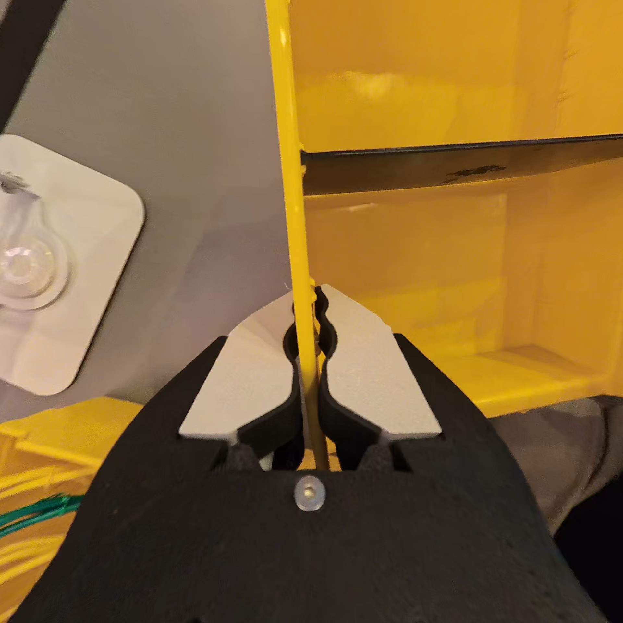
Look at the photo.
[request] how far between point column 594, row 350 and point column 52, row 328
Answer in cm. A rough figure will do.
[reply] about 46 cm
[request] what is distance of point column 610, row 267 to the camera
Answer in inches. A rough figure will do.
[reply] about 6 in
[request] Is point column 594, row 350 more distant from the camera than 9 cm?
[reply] yes
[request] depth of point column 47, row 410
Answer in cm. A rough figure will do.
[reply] about 21 cm
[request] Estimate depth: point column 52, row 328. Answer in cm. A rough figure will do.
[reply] about 26 cm
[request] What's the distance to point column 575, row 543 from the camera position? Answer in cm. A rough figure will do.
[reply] about 25 cm
